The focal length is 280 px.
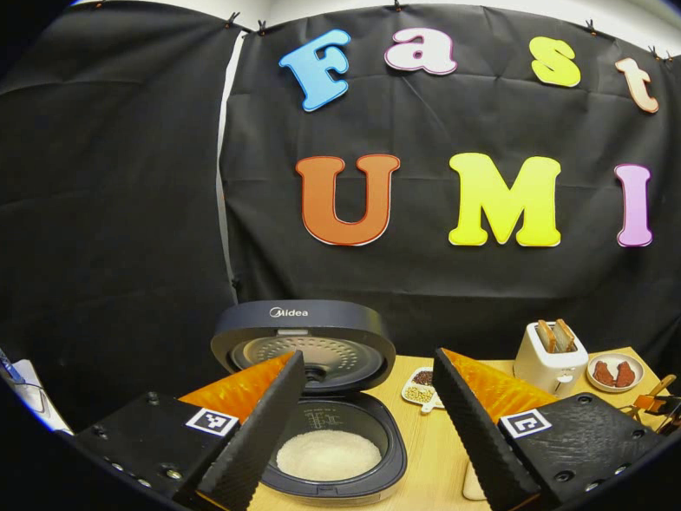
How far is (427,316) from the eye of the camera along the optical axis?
2.411 feet

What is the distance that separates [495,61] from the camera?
52.7 cm

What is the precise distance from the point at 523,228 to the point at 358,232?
0.468 m

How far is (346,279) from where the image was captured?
80.6 centimetres

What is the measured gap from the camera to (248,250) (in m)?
0.890

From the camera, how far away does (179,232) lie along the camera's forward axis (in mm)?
724

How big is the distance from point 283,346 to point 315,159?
65.0 cm

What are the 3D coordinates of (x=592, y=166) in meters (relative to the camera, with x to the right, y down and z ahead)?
(0.720, -0.286, 0.510)

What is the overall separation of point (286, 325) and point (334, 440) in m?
0.311

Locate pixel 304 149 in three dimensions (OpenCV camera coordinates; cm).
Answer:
(-12.0, -36.3, 78.6)

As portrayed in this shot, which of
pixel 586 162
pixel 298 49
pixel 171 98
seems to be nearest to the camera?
pixel 586 162

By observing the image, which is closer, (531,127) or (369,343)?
(369,343)

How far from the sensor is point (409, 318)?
0.752 meters

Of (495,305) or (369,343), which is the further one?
(495,305)

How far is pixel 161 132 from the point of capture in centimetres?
60.3

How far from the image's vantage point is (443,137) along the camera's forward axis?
0.663 m

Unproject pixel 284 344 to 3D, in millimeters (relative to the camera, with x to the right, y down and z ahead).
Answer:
(-68, 117, 302)

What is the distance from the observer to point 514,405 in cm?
7.5

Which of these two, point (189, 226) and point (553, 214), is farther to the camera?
point (189, 226)

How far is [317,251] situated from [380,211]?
0.230m

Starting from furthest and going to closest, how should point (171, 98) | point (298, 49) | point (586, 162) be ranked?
point (298, 49) > point (171, 98) > point (586, 162)

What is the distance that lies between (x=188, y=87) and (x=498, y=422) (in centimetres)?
101.8

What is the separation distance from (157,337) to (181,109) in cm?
76.8
